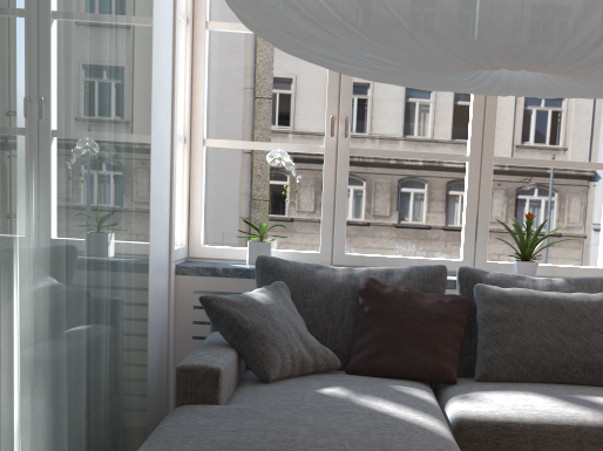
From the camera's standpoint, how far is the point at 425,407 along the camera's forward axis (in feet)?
11.8

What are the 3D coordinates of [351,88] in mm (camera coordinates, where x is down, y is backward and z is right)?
(-635, -5020, 240)

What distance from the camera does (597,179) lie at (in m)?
56.1

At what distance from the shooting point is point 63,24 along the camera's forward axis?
2878 mm

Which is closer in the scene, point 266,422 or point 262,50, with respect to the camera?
point 266,422

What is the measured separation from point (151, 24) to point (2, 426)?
2080 mm

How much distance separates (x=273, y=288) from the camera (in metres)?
4.28

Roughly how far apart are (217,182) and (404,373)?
58.9 meters

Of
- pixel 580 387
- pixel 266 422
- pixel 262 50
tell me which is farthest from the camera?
pixel 262 50

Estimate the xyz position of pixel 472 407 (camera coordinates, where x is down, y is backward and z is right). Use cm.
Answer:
(65, -367, 61)

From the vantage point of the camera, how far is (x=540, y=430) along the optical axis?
350 centimetres

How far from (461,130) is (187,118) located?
181 feet

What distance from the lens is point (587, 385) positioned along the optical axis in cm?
412

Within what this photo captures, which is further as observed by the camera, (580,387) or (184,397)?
(580,387)

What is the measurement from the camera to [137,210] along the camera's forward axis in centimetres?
389

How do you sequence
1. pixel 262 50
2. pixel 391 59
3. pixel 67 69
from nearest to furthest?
pixel 391 59
pixel 67 69
pixel 262 50

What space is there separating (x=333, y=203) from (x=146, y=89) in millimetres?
1322

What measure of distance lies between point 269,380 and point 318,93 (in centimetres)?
5883

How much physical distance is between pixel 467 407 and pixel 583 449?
444 mm

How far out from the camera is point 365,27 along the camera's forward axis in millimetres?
2287

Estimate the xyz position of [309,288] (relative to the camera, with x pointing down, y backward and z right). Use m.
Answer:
(0.27, -4.39, 0.03)

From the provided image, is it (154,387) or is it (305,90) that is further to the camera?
(305,90)

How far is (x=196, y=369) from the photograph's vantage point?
3504 millimetres
